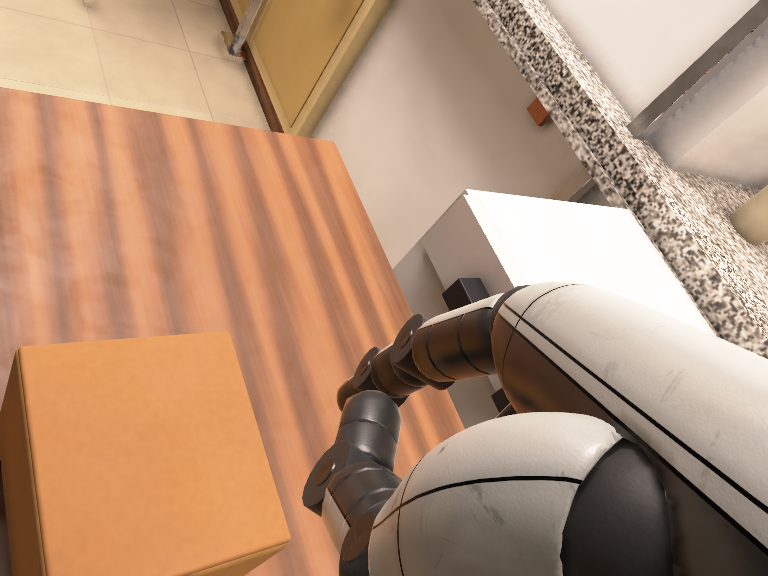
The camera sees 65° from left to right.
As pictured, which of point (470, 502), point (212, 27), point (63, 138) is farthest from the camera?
point (212, 27)

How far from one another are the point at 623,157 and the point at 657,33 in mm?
253

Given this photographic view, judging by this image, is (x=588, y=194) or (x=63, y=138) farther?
(x=588, y=194)

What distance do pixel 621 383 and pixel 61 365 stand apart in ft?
1.004

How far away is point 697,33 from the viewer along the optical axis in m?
0.999

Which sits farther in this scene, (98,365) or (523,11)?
(523,11)

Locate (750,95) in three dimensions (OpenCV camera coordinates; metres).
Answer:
(0.569, -0.299, 0.940)

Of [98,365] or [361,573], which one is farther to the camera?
[98,365]

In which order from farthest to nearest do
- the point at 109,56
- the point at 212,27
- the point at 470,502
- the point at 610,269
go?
1. the point at 212,27
2. the point at 109,56
3. the point at 610,269
4. the point at 470,502

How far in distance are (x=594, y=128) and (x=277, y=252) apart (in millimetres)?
670

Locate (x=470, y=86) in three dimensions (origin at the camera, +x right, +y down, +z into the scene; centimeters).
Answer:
(19.9, -46.3, 138.9)

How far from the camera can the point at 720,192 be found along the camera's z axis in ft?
3.687

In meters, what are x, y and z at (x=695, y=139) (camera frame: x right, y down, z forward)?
(0.517, -0.247, 1.005)

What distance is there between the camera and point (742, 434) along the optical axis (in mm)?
84

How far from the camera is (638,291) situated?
0.820 m

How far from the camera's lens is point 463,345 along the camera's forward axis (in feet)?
0.626

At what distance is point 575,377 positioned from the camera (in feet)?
0.394

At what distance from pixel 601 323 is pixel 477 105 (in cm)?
132.7

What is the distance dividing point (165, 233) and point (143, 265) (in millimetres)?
44

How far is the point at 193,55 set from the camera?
2022mm

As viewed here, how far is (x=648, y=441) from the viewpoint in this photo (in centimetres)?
9.6

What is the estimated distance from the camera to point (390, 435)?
207 mm

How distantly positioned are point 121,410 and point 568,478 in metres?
0.289
